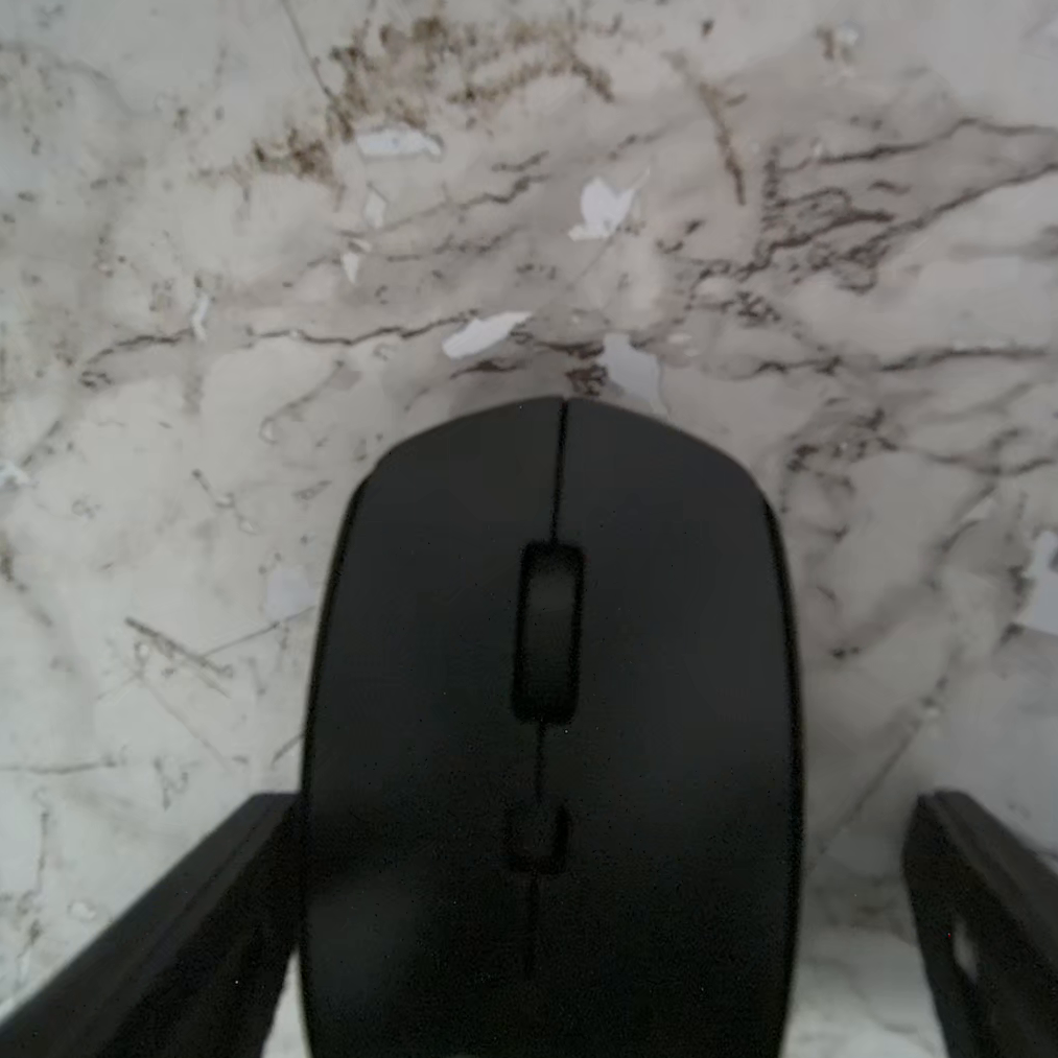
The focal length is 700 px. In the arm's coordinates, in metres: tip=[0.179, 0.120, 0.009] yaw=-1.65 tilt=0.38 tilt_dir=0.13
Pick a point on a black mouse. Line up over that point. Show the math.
Black mouse: pixel (545, 689)
Spot straight below the gripper: (625, 848)
Error right in the picture: about -0.009 m
Error up in the picture: about 0.027 m
Picture right, in the arm's axes = (cos(yaw), sin(yaw)) = (cos(-1.65), sin(-1.65)) = (-0.079, -0.997)
Picture up, in the arm's axes = (-sin(yaw), cos(yaw)) = (0.997, -0.079)
Move = error right * picture right + error up * picture up = -0.009 * (-0.079, -0.997) + 0.027 * (0.997, -0.079) = (0.028, 0.007) m
New position = tip + move = (0.179, 0.120) + (0.028, 0.007) = (0.207, 0.127) m
Length of the move = sqrt(0.028^2 + 0.007^2) = 0.029 m
Already lined up (within 0.02 m)? 0.029 >= 0.02, so no
